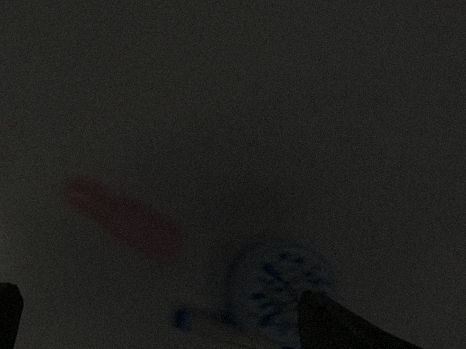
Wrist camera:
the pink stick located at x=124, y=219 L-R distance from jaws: left by 3.0 cm
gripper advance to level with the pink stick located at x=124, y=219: 14.9 cm
